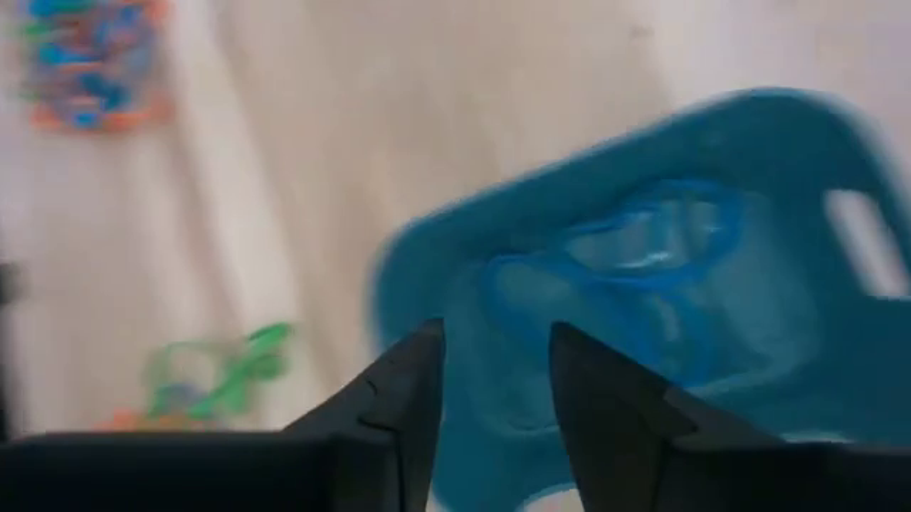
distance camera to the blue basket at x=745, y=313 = 6.8 inches
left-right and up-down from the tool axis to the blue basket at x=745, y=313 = Right by 3.9 inches, then down by 1.0 inches
